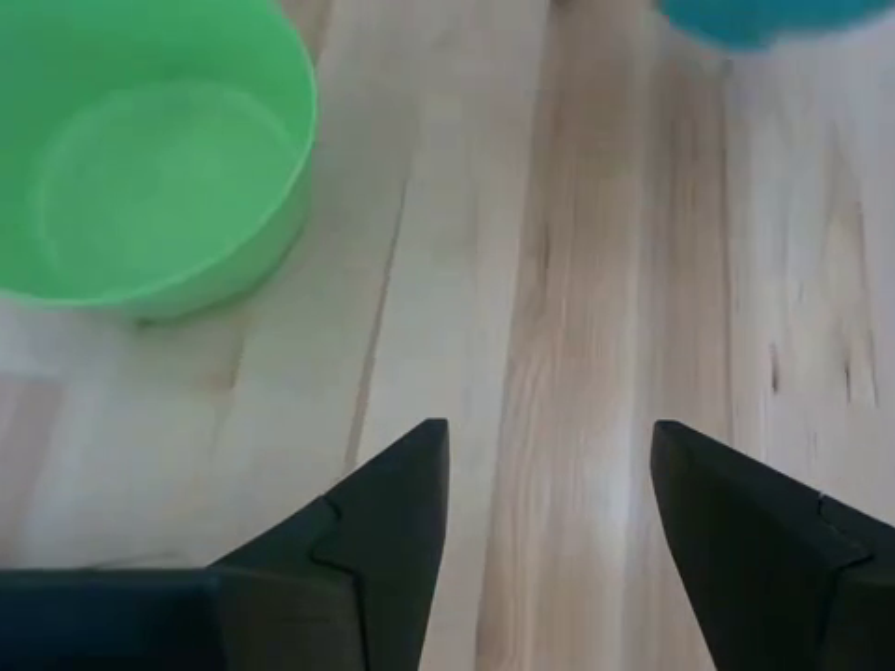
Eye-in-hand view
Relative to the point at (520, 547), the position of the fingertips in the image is higher.
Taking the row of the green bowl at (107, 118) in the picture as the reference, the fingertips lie below it.
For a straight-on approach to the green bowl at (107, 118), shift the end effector 15.2 centimeters left and 5.5 centimeters up.
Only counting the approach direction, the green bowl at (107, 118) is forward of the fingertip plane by 13.6 centimeters.
